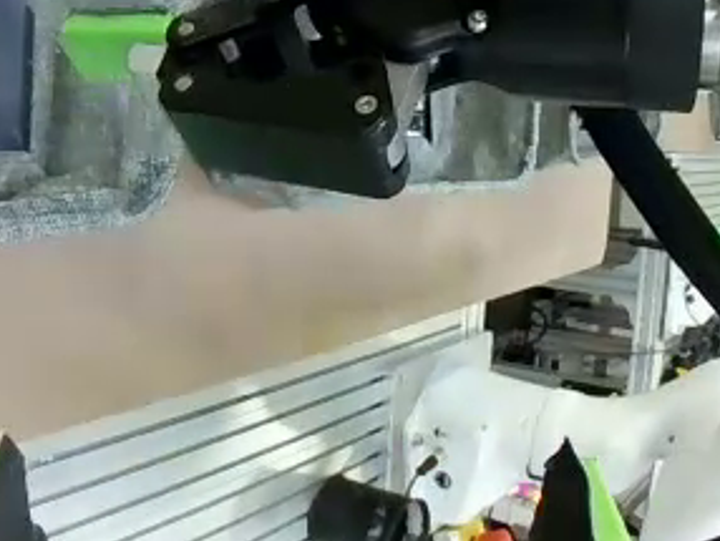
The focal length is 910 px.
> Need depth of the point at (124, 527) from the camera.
~70.6 cm.
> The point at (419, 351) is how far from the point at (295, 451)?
~22.6 cm.
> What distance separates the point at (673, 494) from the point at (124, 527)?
~51.2 cm.
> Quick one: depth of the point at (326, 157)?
~21.2 cm.
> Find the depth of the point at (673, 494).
~83.8 cm.
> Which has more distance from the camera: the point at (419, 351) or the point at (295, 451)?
The point at (419, 351).
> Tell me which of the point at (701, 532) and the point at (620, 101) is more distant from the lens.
The point at (701, 532).
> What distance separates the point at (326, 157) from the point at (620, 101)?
~7.6 cm.
